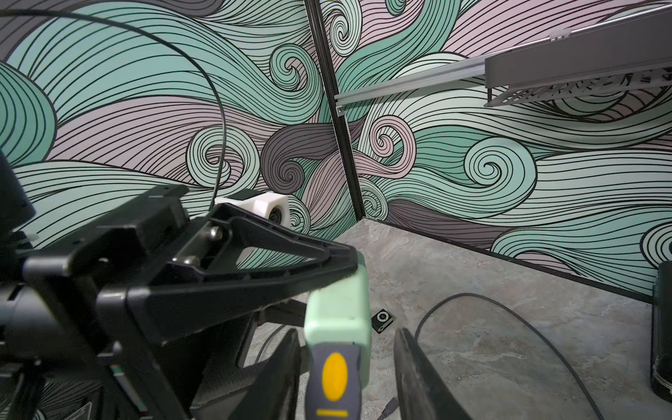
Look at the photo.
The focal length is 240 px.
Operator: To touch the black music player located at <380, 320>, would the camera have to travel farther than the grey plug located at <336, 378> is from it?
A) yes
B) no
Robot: A
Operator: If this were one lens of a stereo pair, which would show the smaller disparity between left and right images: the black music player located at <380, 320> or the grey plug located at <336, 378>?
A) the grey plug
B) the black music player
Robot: B
